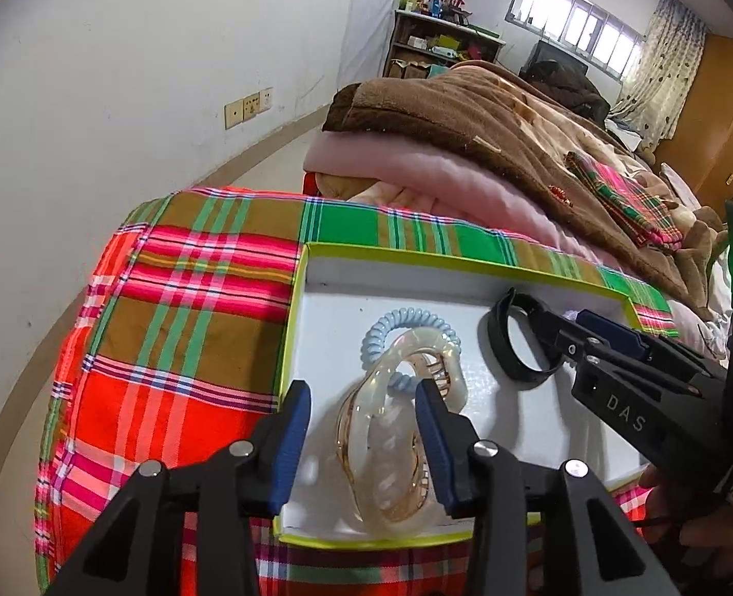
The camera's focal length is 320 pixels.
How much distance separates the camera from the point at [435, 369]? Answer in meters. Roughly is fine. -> Roughly 0.14 m
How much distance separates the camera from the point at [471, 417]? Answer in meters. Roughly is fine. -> Roughly 0.16 m
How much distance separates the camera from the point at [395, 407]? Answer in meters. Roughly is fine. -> Roughly 0.16 m
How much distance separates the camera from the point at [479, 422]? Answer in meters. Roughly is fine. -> Roughly 0.16 m
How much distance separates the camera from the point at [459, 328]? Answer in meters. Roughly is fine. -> Roughly 0.20 m
